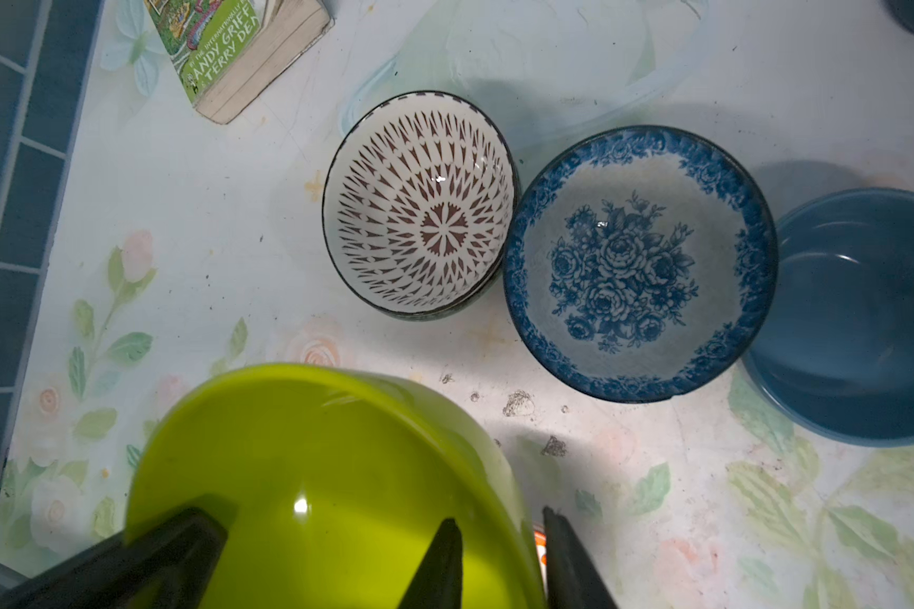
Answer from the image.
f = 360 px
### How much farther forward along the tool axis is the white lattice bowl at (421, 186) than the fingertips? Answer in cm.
Approximately 18.8 cm.

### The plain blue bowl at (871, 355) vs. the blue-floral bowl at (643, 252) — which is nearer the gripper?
The blue-floral bowl.

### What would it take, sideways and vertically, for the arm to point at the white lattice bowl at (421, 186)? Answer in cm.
4.9 cm to the left; 5.9 cm up.

